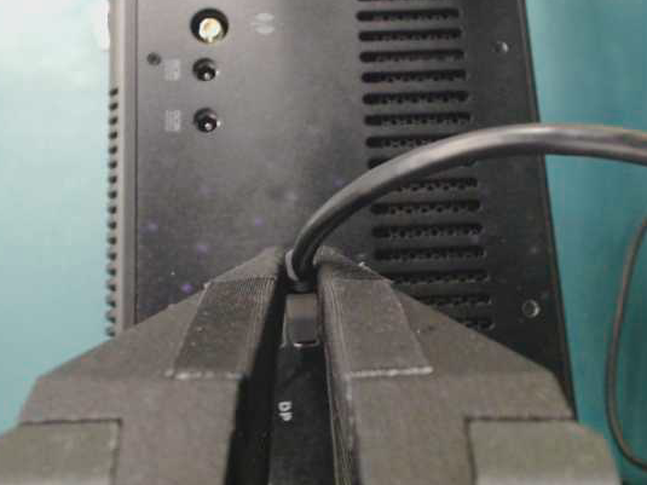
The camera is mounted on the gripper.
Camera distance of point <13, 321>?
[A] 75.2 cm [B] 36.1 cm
[B]
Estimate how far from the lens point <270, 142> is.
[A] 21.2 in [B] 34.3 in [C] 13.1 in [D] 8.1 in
[D]
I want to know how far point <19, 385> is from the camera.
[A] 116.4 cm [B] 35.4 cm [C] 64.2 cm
[B]
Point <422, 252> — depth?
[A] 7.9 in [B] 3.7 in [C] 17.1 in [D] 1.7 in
[A]
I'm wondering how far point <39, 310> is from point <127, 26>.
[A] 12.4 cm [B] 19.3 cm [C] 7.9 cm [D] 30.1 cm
[B]
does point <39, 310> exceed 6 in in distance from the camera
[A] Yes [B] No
[A]
